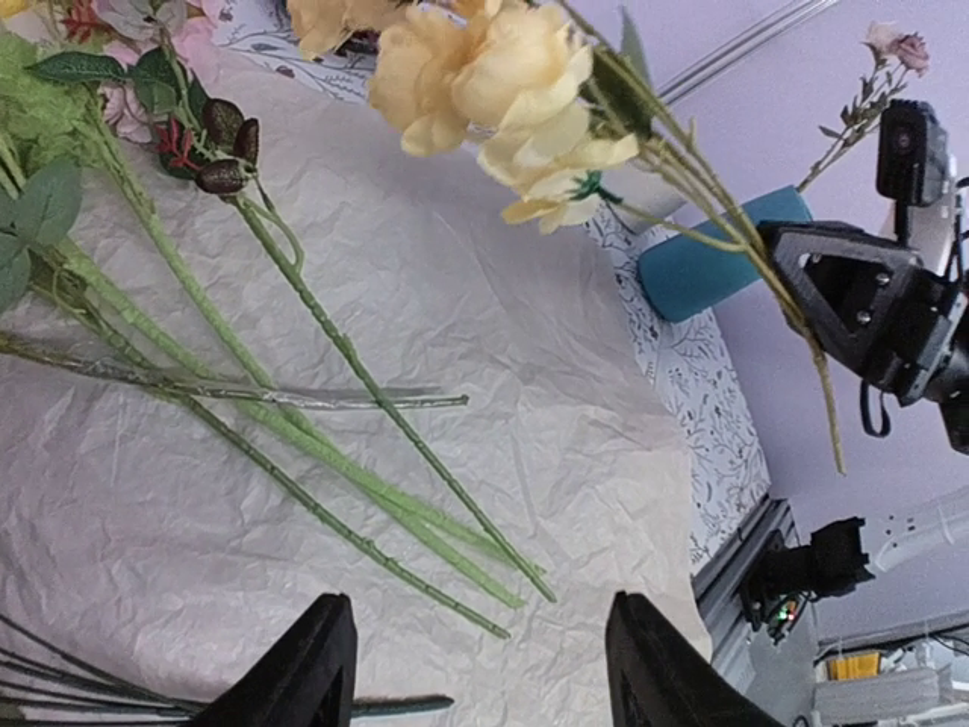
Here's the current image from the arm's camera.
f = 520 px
1. Which way should the camera turn, right or left, for the stem at 239,203 to leave the frame before whatever is at the centre of the current view does?
Options: right | left
right
2. Which side of the paper at 159,559 would you tap to send it away from the middle of the picture, left or right?
Options: right | left
right
